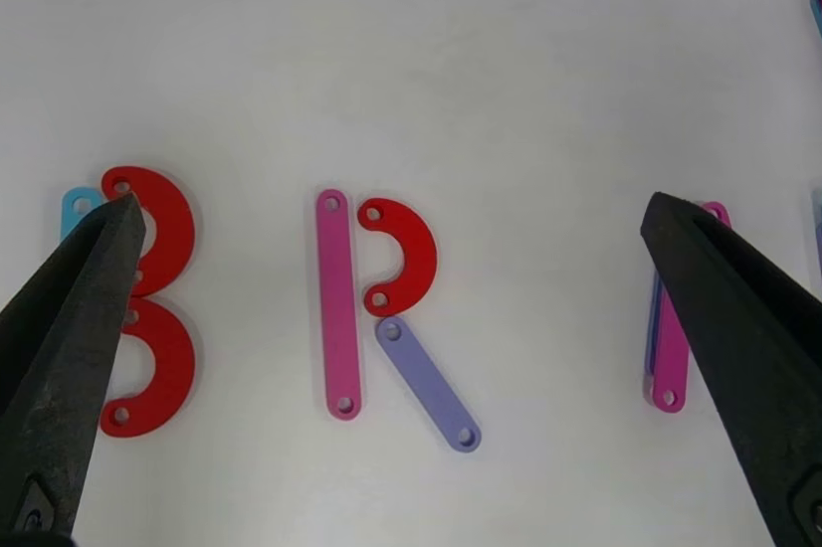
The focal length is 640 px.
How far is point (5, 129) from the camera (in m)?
0.353
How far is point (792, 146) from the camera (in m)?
0.447
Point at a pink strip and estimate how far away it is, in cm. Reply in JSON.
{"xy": [330, 205], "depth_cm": 37.5}
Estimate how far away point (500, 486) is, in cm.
35.8
